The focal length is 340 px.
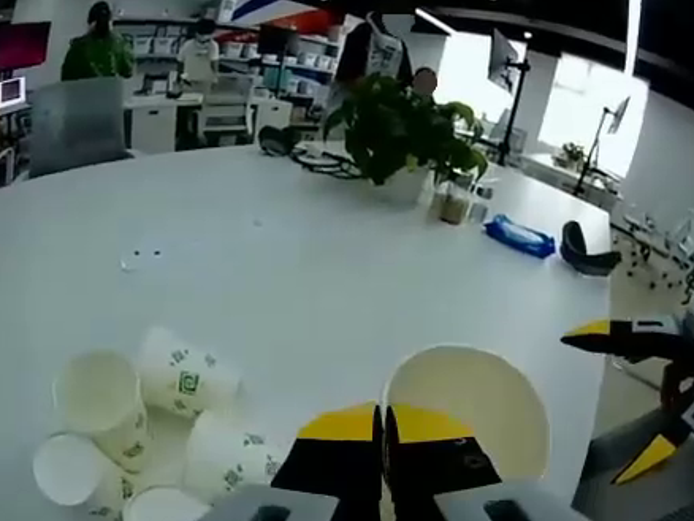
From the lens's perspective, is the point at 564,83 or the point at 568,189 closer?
the point at 568,189

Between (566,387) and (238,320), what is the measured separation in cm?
40.7

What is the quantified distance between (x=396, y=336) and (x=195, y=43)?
4133 millimetres

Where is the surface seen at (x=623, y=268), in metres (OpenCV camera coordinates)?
(3.071, 0.128, 2.808)

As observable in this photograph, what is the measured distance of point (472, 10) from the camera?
392.6 cm

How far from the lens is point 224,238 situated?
0.525m

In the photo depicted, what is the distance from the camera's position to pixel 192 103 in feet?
7.828

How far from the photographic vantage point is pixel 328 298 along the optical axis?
433mm

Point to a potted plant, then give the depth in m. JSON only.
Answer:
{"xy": [404, 136], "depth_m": 0.665}

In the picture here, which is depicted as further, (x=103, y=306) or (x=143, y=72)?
(x=143, y=72)

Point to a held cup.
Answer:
(466,409)

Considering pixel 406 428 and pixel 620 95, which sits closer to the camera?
pixel 406 428

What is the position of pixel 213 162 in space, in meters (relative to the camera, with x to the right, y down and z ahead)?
(-0.392, -0.277, 0.886)

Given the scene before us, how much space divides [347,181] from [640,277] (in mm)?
3757

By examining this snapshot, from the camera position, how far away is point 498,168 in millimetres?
1634

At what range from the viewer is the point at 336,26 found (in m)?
5.260

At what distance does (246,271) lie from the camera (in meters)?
0.455

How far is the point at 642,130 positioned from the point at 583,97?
1.116 metres

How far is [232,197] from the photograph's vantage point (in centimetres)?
68.0
